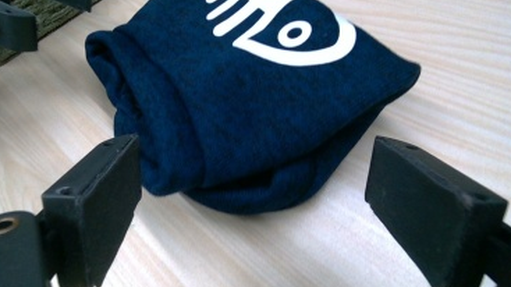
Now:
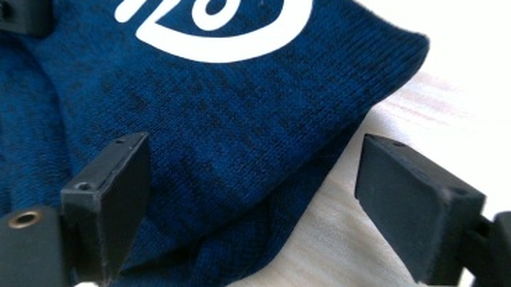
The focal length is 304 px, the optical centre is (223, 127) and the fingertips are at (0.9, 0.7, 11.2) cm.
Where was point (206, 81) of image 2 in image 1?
[286, 74]
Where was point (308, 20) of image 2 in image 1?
[353, 47]
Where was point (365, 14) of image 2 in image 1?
[386, 48]
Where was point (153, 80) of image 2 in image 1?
[251, 70]
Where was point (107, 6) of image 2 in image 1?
[206, 24]
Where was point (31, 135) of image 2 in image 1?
[160, 95]
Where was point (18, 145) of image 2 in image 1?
[152, 100]
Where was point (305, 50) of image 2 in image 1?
[351, 63]
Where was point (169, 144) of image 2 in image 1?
[258, 108]
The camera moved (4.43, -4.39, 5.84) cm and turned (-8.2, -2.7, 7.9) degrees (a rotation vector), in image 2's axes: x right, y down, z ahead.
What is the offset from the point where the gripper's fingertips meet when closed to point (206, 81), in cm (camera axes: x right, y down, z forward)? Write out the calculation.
Same point in image 1: (286, 74)
Lens distortion: small
With the camera's turn undone = (286, 74) rotated by (8.2, 2.7, -7.9) degrees = (292, 17)
Parallax in x = 292 - 206 = 86 px
Pixels from centre = 292 - 223 = 69 px
Depth = (focal length * move right - pixels from centre * move ahead) / parallax = (304 * 4.43 - 69 * 5.84) / 86 = (1346.72 - 402.96) / 86 = 943.76 / 86 = 11.0 cm
Right of the camera = (x - centre x) * depth / focal length = (206 - 223) * 11.0 / 304 = -0.6 cm
Down from the camera = (y - centre y) * depth / focal length = (81 - 127) * 11.0 / 304 = -1.7 cm
From the fingertips = (right, down, depth) - fingertips = (-0.6, -1.7, 11.0) - (0.9, 0.7, 11.2) = (-1.5, -2.4, -0.2) cm
If I closed now, would that point be between the fingertips? no
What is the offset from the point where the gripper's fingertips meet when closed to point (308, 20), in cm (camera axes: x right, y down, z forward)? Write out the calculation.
Same point in image 1: (353, 47)
Lens distortion: small
With the camera's turn undone = (353, 47) rotated by (8.2, 2.7, -7.9) degrees = (362, -24)
Parallax in x = 362 - 308 = 54 px
Pixels from centre = 362 - 223 = 139 px
Depth = (focal length * move right - pixels from centre * move ahead) / parallax = (304 * 4.43 - 139 * 5.84) / 54 = (1346.72 - 811.76) / 54 = 534.96 / 54 = 9.9 cm
Right of the camera = (x - centre x) * depth / focal length = (308 - 223) * 9.9 / 304 = 2.8 cm
Down from the camera = (y - centre y) * depth / focal length = (20 - 127) * 9.9 / 304 = -3.5 cm
From the fingertips = (right, down, depth) - fingertips = (2.8, -3.5, 9.9) - (0.9, 0.7, 11.2) = (1.9, -4.2, -1.3) cm
If I closed now, would that point be between the fingertips? no
